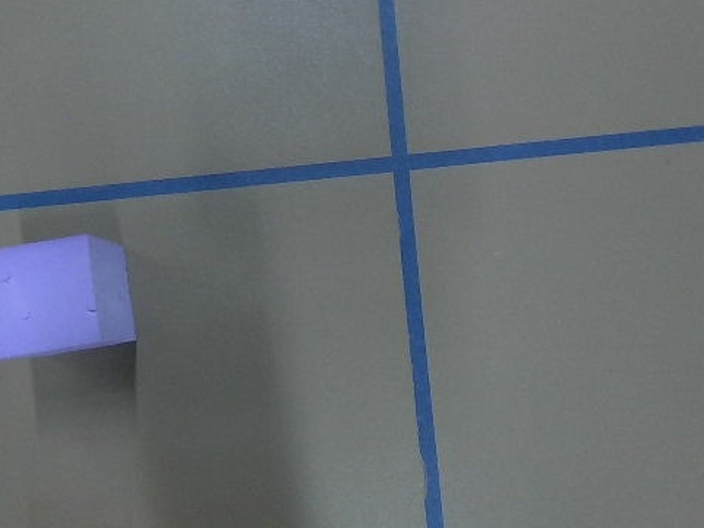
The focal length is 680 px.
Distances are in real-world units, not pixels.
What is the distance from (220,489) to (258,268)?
0.135m

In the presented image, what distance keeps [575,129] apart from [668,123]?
0.183 ft

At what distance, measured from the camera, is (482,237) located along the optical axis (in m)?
0.417

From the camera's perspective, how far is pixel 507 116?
423mm

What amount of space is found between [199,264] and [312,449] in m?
0.133

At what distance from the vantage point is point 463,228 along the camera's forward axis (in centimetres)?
41.8

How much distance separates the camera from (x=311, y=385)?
410 mm

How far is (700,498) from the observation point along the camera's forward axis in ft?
1.333

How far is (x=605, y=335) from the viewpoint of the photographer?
1.356 feet

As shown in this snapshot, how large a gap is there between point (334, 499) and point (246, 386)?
85 millimetres

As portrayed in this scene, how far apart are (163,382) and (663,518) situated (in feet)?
1.010

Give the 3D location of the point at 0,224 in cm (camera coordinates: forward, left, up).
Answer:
(41.6, 22.2, 2.5)

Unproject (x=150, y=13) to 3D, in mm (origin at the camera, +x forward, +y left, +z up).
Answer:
(427, 130, 161)

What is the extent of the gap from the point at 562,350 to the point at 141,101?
0.303 metres

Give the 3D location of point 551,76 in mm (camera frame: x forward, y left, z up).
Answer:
(424, -123, 116)

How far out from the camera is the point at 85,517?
0.403m

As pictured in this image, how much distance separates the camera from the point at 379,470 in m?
0.406

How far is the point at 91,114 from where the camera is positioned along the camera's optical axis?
0.422m
